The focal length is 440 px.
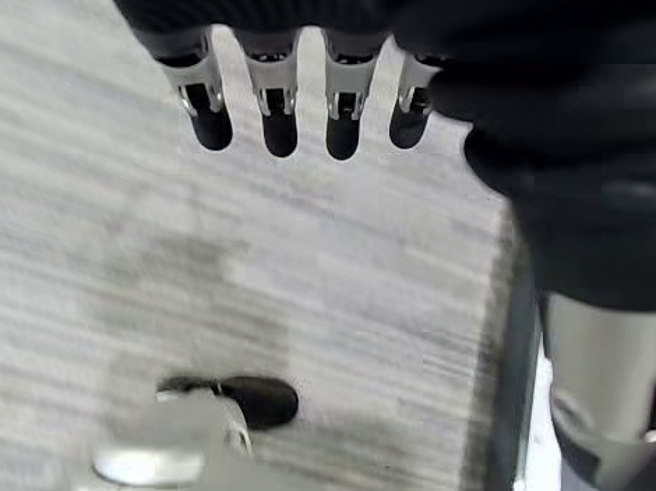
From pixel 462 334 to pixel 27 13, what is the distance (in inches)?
31.56

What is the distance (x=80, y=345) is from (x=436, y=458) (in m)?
0.513

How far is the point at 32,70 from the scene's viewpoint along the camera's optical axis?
0.620 meters

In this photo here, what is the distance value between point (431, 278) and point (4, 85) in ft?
2.197

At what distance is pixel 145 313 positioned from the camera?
23.10 inches

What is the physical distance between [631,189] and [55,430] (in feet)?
2.145

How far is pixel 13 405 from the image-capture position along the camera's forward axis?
0.534 m

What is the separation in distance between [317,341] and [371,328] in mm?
86

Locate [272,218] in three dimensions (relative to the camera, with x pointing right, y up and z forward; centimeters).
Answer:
(-8.2, 4.1, 65.2)

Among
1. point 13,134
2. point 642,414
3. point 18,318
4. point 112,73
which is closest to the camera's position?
point 642,414

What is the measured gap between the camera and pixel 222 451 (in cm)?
28.7

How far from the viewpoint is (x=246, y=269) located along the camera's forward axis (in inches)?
24.72

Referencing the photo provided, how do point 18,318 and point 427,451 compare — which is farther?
point 427,451

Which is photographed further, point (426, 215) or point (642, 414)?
point (426, 215)

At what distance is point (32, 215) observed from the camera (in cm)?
58.0

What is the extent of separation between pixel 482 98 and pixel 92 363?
0.622m

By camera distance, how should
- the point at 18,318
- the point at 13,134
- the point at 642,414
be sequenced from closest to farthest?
the point at 642,414
the point at 18,318
the point at 13,134

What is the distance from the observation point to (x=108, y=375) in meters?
0.563

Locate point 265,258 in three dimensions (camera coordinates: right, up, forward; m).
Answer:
(-0.090, -0.019, 0.638)

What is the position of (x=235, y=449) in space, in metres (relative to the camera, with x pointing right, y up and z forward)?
(-0.064, -0.142, 0.304)

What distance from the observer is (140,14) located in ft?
0.292

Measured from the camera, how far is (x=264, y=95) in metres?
0.176

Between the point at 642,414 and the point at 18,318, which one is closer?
the point at 642,414
